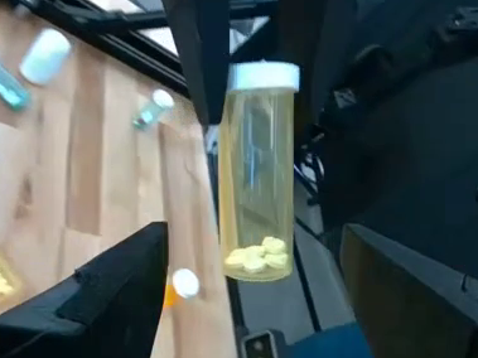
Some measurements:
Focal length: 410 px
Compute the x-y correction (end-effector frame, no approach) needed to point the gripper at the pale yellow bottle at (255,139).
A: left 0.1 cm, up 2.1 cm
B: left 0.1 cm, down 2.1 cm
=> A: left 0.1 cm, up 2.1 cm
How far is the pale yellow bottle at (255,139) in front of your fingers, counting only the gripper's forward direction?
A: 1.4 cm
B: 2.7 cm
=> B: 2.7 cm
